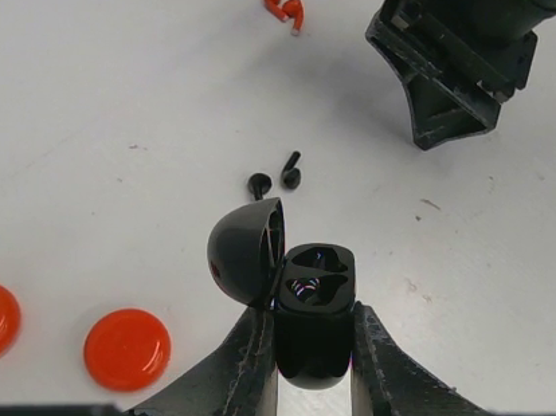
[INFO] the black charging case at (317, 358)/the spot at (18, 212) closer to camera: the black charging case at (317, 358)
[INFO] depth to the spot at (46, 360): 31.5 centimetres
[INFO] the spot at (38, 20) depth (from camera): 42.4 centimetres
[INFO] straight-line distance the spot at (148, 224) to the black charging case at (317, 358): 25.1 centimetres
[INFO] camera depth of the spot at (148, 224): 35.8 centimetres
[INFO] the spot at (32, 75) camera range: 40.2 centimetres
